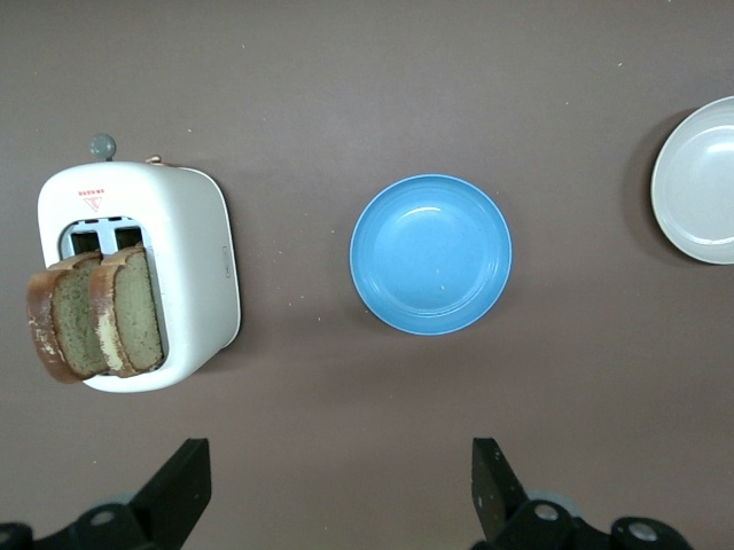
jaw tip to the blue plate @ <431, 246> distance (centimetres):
41.9
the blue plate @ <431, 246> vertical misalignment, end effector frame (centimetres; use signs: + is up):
6.9
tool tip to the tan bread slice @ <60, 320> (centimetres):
30.9
